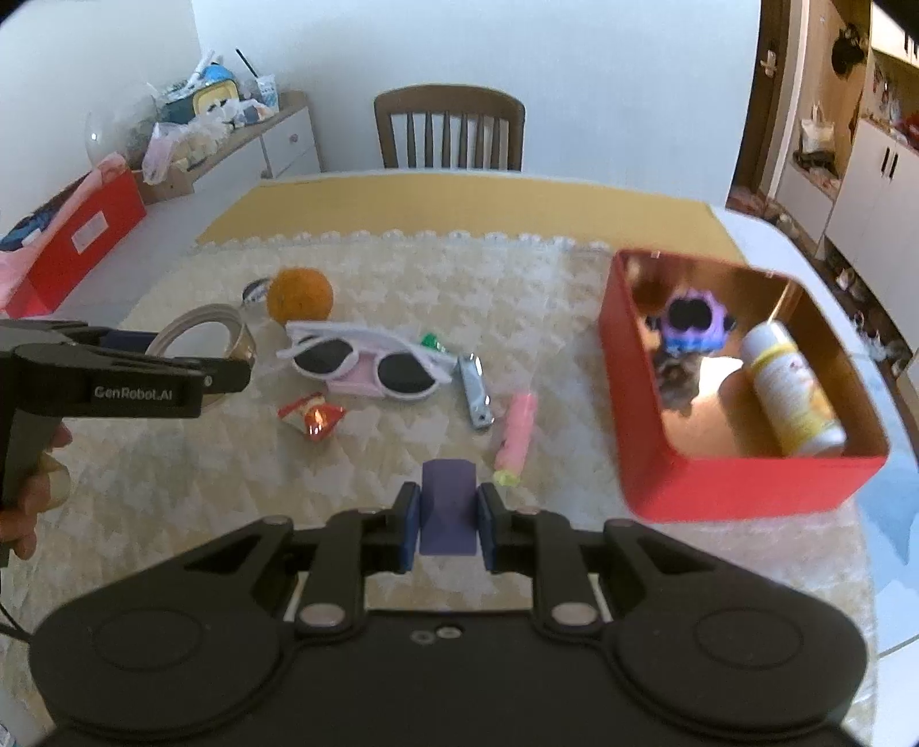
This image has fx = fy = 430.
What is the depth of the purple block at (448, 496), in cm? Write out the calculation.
Physical span ≈ 3.1 cm
Edge pixels: (448, 459), (448, 555)
Span in the image = 555 - 459 = 96 px
Depth = focal length · physical span / span in the image = 430 · 3.1 / 96 = 13.9 cm
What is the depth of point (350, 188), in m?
0.514
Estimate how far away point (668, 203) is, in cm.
46.3
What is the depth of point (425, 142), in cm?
106.1
